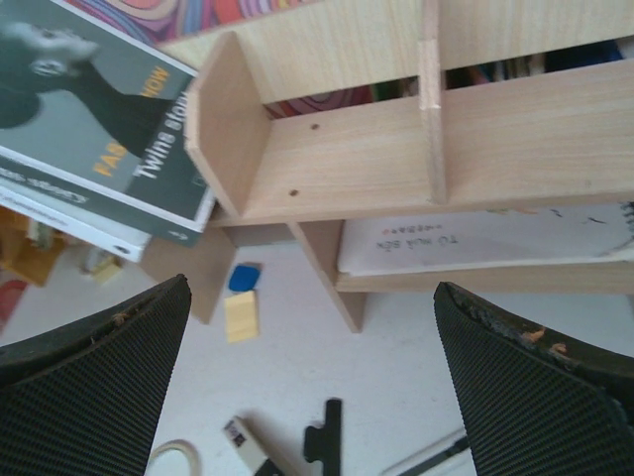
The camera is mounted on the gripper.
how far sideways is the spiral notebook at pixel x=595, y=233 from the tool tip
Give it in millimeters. 257 mm right.
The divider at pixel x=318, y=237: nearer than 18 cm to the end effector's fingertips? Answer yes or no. No.
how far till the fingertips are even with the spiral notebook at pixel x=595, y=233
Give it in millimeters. 155 mm.
